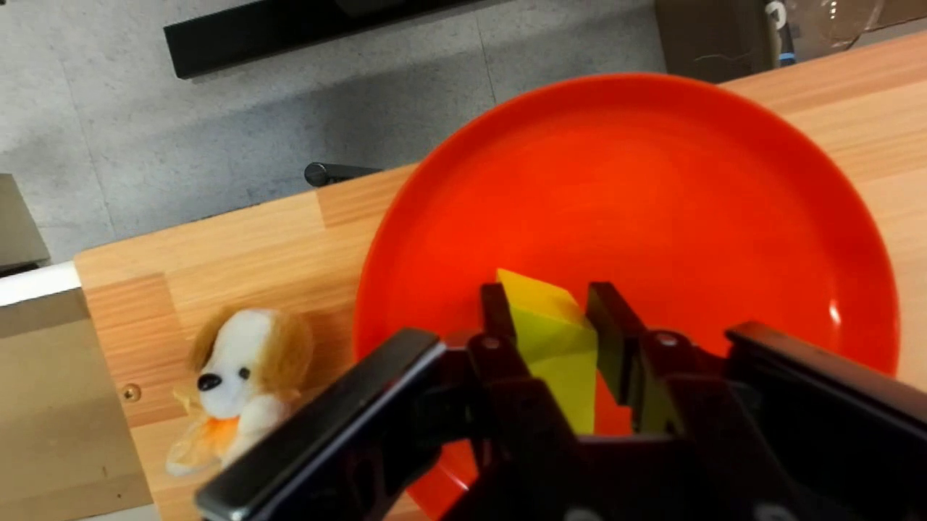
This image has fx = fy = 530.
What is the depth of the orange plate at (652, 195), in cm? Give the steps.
Actual size ≈ 15.1 cm
Edge pixels: (388, 213), (874, 226)
Size in pixels = √((874 − 388)² + (226 − 213)²) = 486 px
Depth = focal length × actual size / size in pixels = 530 × 15.1 / 486 = 16.5 cm
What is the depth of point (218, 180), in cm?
80.9
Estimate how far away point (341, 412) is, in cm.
10.5
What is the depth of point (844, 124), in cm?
17.8
